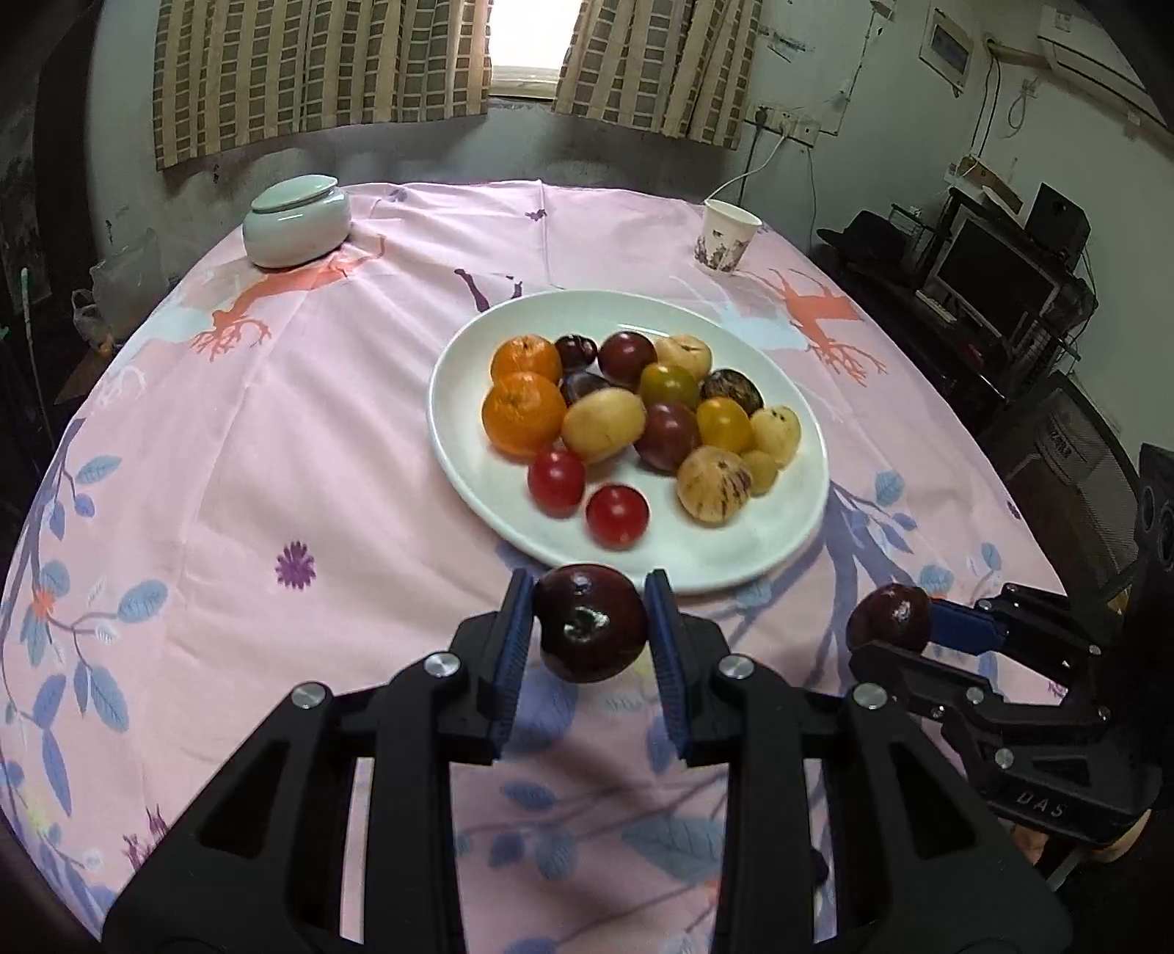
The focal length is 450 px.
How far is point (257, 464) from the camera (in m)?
0.222
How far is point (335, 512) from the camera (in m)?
0.217
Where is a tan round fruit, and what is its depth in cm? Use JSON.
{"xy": [715, 481], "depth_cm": 22.8}
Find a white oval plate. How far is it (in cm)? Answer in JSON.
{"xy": [698, 558], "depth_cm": 23.3}
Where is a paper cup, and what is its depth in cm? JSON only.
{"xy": [727, 230], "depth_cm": 44.6}
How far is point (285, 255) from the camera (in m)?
0.373
